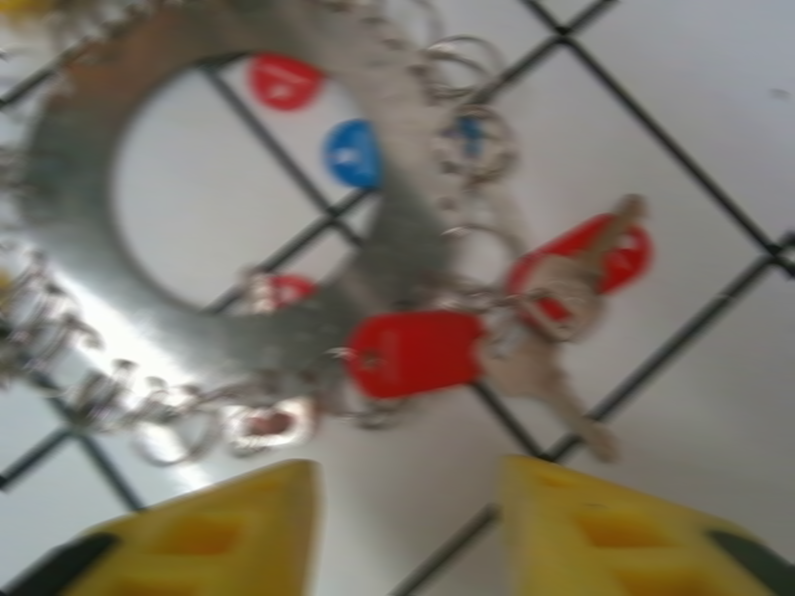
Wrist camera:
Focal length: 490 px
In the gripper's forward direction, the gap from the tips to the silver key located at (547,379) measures 2.1 inches.
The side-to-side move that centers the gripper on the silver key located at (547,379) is 1.7 inches to the right.
